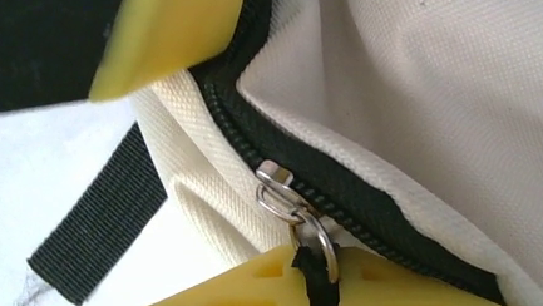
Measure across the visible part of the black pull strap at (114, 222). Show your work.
True size ≈ 2.4 cm
Opposite edges: (82, 197), (134, 238)
Apparent size = √((134 − 82)² + (238 − 197)²) = 66 px
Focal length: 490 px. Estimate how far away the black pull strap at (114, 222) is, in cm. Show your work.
Distance from the camera = focal length × true size / apparent size = 490 × 2.4 / 66 = 17.8 cm
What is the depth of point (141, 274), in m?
0.168
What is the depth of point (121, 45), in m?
0.067
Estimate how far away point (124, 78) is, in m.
0.069
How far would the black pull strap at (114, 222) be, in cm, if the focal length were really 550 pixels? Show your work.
Distance from the camera = focal length × true size / apparent size = 550 × 2.4 / 66 = 20.0 cm
